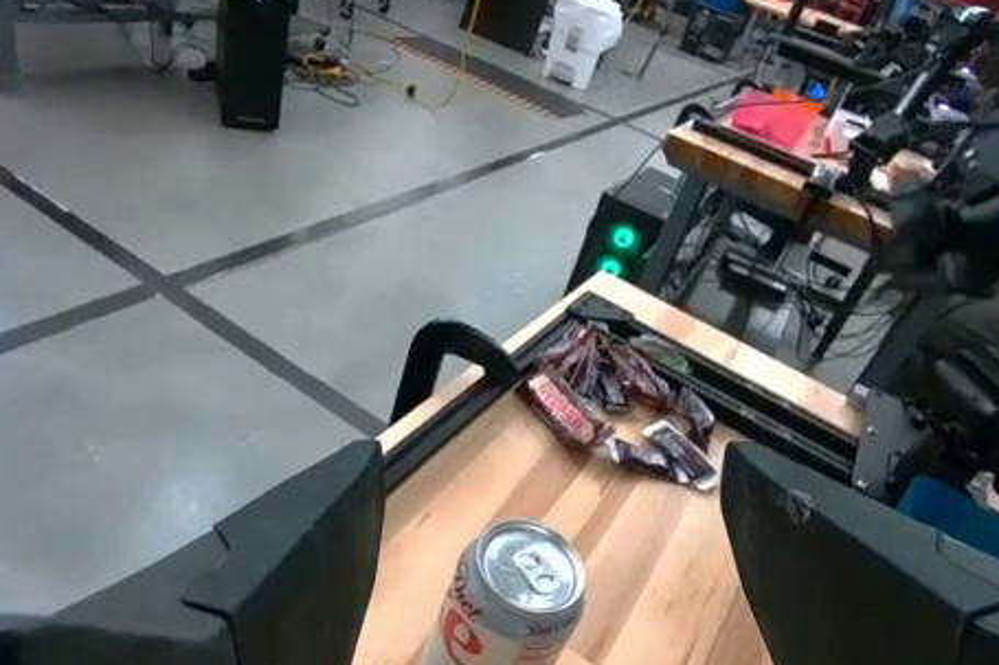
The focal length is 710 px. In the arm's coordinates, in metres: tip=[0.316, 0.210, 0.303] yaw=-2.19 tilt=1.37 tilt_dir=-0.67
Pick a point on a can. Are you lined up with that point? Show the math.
Can: pixel (514, 600)
Going straight down, the gripper lands: below the image
Error right in the image: about 0.044 m
Error up in the image: about 0.133 m
Image right, in the arm's axes = (cos(yaw), sin(yaw)) = (cos(-2.19), sin(-2.19)) = (-0.580, -0.814)
Image up, in the arm's axes = (-sin(yaw), cos(yaw)) = (0.814, -0.580)
Move = error right * image right + error up * image up = 0.044 * (-0.580, -0.814) + 0.133 * (0.814, -0.580) = (0.083, -0.113) m
New position = tip + move = (0.316, 0.210) + (0.083, -0.113) = (0.399, 0.097) m
Length of the move = sqrt(0.083^2 + (-0.113)^2) = 0.140 m
Lined up (within 0.02 m)? 0.140 >= 0.02, so no
